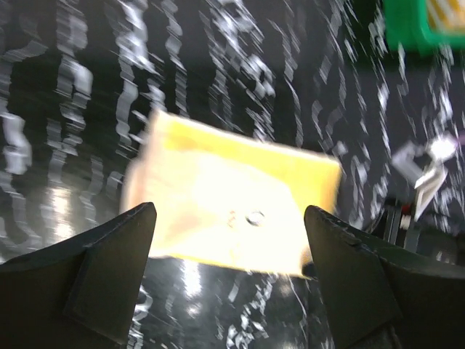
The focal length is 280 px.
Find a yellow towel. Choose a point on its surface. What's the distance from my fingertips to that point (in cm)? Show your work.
Where the fingertips would meet: at (229, 214), depth ≈ 14.9 cm
Yellow towel: at (211, 179), depth ≈ 29.1 cm
Forward = object depth - fingertip depth = 29.1 - 14.9 = 14.2 cm
Right of the fingertips ≈ -2.1 cm
Down from the fingertips ≈ -1.6 cm
Total distance = sqrt(forward^2 + right^2 + down^2) = sqrt(14.2^2 + (-2.1)^2 + (-1.6)^2) = 14.4 cm
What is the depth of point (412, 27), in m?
0.332
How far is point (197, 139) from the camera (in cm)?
29.5
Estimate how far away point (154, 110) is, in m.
0.286
